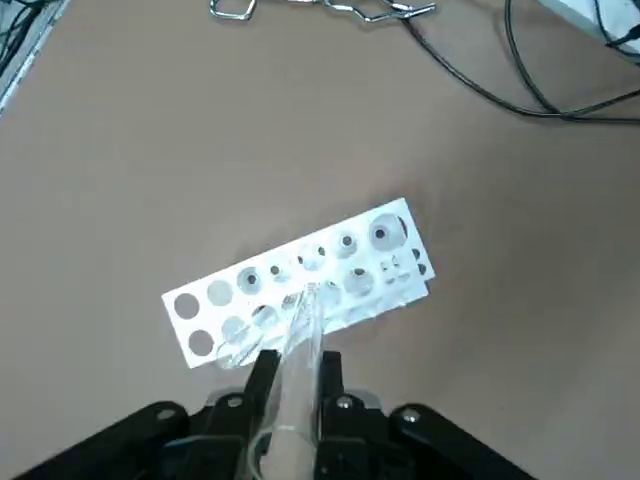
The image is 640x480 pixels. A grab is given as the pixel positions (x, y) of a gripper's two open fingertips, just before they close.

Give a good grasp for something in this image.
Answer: [[278, 235], [309, 312]]

